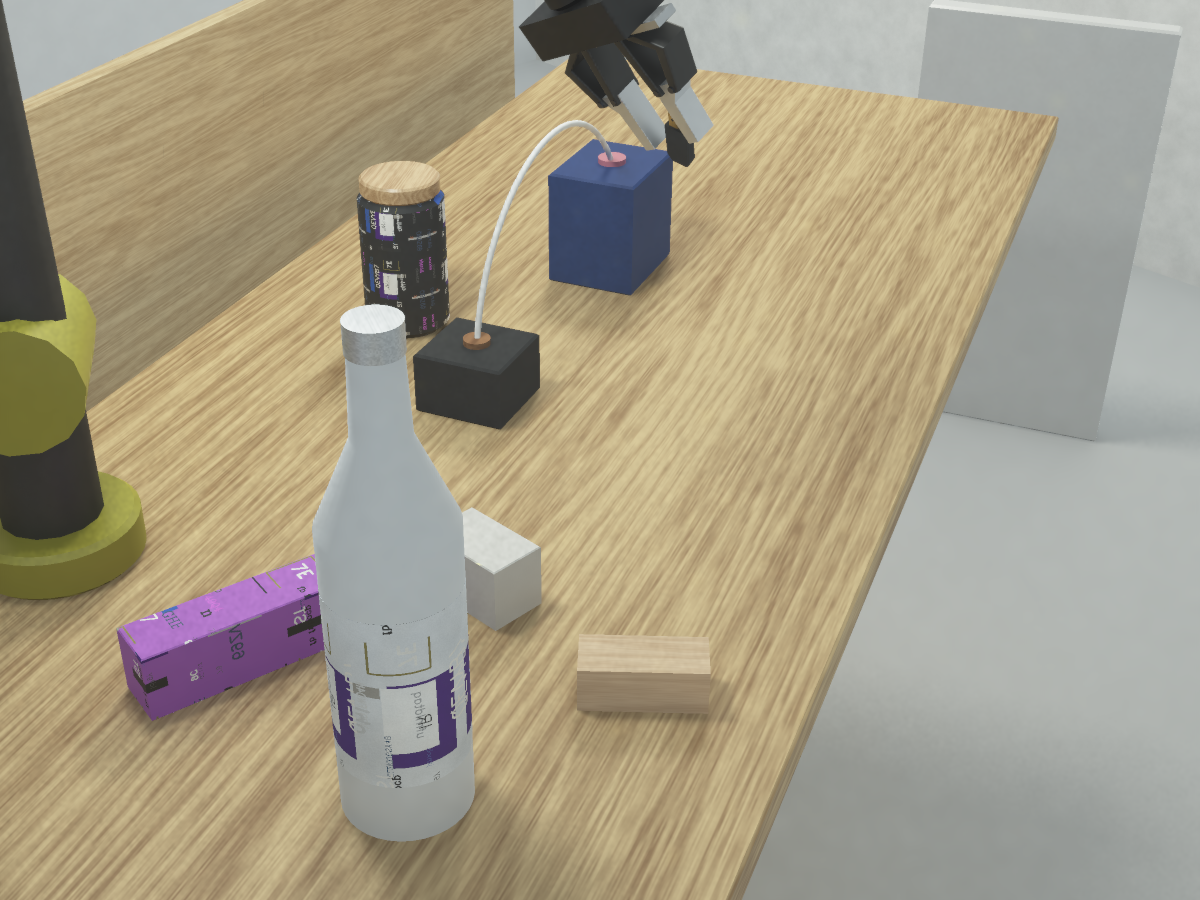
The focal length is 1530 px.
Need depth of the spot at (587, 701) from the camera.
(a) 0.546 m (b) 0.931 m
Answer:
b
Find which of the USB stick at (678, 144) and the bottle at (393, 603) lies farther from the camera.
(a) the USB stick (b) the bottle
Answer:
a
Say the depth of the jar at (405, 243).
(a) 0.271 m (b) 0.769 m (c) 1.295 m (d) 0.457 m
Answer:
c
So how far is the bottle at (393, 603) from the box at (499, 571)?
(a) 0.224 m (b) 0.131 m (c) 0.045 m (d) 0.076 m
Answer:
a
For the spot at (434, 658) and the spot at (486, 319), whose distance to the camera is larger?
(a) the spot at (434, 658) (b) the spot at (486, 319)
Answer:
b
